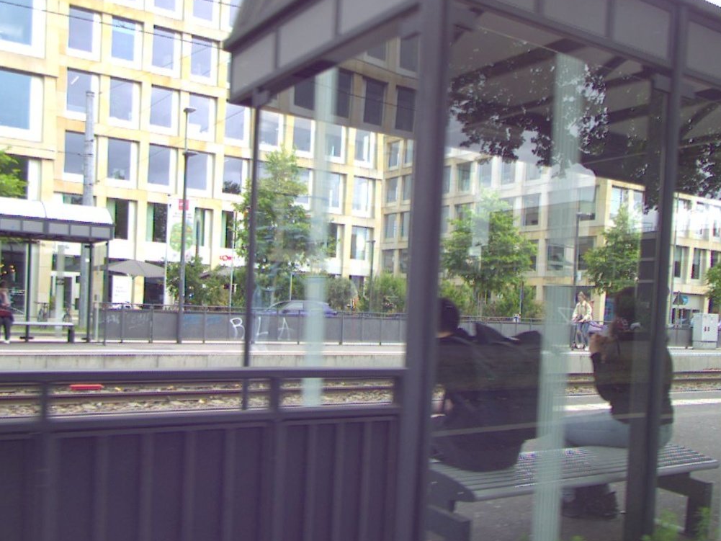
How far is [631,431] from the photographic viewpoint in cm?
339

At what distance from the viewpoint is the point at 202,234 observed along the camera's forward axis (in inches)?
1922

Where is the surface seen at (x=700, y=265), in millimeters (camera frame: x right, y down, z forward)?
(28975, -286, 64314)

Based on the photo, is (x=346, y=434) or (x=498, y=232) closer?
(x=346, y=434)

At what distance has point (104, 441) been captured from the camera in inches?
196

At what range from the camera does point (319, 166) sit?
3.21 m

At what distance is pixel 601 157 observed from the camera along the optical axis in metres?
6.06

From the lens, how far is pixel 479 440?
10.1 ft

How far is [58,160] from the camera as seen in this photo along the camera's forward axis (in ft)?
141

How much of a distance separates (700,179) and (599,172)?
1504mm

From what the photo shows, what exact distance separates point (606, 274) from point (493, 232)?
11.5 metres

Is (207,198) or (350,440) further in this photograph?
(207,198)

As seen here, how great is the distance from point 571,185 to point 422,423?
1.14 m

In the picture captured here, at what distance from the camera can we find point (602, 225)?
56434mm

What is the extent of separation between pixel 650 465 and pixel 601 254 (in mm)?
45936

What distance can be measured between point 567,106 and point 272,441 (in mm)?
3454

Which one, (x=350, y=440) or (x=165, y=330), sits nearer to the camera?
(x=350, y=440)

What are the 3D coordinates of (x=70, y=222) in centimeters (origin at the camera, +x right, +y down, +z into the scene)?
(-603, -97, 1436)

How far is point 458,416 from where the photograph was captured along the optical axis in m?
3.18

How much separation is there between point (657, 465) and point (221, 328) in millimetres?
15486

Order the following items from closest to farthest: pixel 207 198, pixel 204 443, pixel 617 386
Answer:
1. pixel 617 386
2. pixel 204 443
3. pixel 207 198

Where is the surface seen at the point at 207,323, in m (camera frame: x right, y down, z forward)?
(-4.01, 1.31, 18.13)

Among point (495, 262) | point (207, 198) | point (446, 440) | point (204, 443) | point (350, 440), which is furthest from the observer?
point (207, 198)
